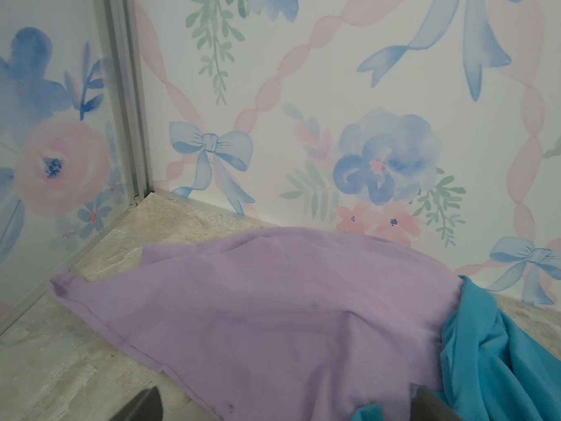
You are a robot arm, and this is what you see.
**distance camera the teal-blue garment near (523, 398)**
0.198 metres

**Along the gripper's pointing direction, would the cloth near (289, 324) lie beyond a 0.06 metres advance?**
Yep

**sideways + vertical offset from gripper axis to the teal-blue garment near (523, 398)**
0.171 metres right, 0.093 metres down

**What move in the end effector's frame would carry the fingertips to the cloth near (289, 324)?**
0.007 metres right, 0.104 metres down, 0.153 metres forward

